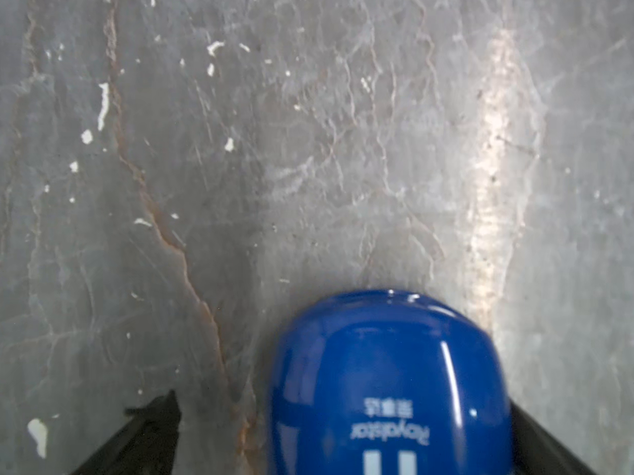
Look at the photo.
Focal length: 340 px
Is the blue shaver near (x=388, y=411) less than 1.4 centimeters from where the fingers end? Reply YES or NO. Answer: NO
